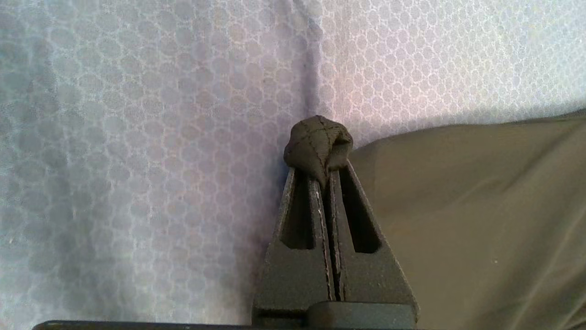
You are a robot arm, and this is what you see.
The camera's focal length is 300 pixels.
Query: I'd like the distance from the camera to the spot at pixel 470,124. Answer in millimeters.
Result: I'd estimate 177 mm.
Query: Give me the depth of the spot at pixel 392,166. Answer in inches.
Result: Maybe 6.3 in.
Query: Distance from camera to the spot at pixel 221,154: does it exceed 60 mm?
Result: Yes
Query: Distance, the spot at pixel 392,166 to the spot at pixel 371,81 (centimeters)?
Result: About 4.6 cm, straight-line.
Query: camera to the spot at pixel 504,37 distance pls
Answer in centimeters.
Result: 18.0 cm.
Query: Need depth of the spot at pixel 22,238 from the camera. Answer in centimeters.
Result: 10.2 cm or so.
